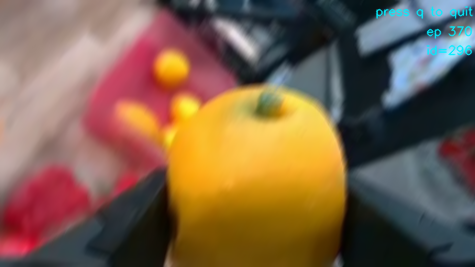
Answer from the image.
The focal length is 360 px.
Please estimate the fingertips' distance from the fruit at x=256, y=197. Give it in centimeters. 3.0
